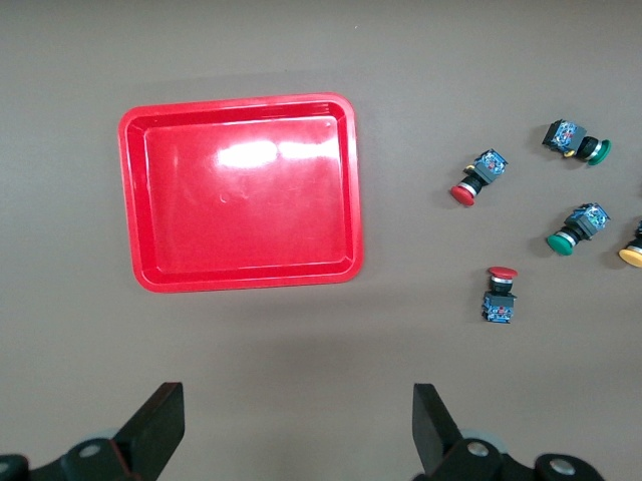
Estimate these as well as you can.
Q: in the gripper's own frame, how should the end effector translate to align with the red tray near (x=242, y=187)? Measure in cm. Number only. Use signs: + is right and down. Answer: [-11.0, -11.0]
Report the depth value at the red tray. Measure in cm. Number only. Answer: 56.9
